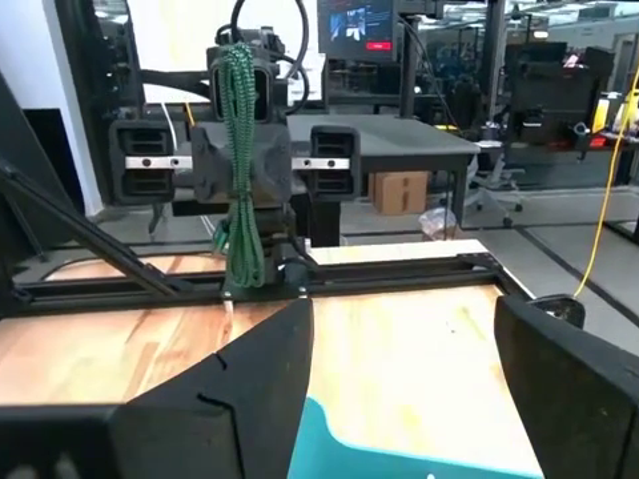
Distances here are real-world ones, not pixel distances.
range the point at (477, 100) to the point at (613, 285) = 160cm
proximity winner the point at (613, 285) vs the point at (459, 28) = The point at (613, 285)
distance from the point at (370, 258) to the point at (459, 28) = 308cm
